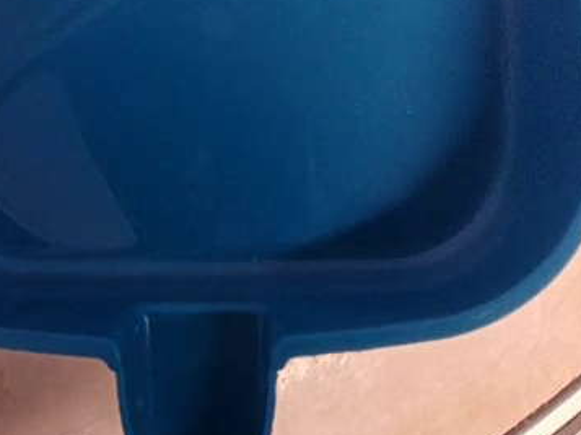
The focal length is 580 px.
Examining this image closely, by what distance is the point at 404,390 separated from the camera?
0.18 metres

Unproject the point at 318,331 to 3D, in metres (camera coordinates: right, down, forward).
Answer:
(0.003, 0.013, 0.067)

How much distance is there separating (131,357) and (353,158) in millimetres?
46

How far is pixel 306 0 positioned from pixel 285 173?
0.094 feet

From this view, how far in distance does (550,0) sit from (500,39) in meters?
0.01

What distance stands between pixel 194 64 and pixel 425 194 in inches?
1.66

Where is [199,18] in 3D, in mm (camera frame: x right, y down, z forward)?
(-14, -32, 88)

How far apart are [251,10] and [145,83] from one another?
0.068 feet

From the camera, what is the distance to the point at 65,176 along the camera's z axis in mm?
87

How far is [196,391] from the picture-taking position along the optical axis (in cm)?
7.4

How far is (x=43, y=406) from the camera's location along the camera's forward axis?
0.16m

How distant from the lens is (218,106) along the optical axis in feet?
0.29

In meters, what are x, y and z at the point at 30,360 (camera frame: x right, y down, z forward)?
(-0.079, 0.044, 0.159)

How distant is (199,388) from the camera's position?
0.242 feet

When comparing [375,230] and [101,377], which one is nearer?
[375,230]

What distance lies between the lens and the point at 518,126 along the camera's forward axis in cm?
8.7

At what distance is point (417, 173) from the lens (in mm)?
91

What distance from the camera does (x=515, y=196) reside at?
3.35 inches

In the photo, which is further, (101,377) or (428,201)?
(101,377)

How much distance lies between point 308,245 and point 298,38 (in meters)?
0.03
